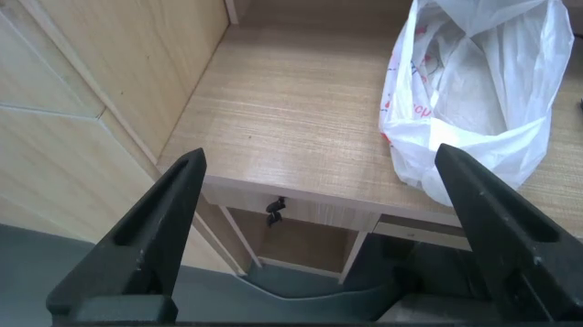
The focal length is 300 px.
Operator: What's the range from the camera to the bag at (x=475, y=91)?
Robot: Depth: 44.6 cm.
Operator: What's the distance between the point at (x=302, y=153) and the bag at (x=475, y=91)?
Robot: approx 27.5 cm
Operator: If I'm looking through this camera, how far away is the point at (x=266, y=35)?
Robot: About 54.7 cm.
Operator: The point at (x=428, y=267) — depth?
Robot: Approximately 96.6 cm.
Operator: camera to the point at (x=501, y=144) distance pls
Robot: Estimated at 26.7 cm.
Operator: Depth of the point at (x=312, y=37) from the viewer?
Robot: Close to 54.2 cm.
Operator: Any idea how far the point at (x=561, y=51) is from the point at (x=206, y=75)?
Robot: Roughly 46.8 cm.
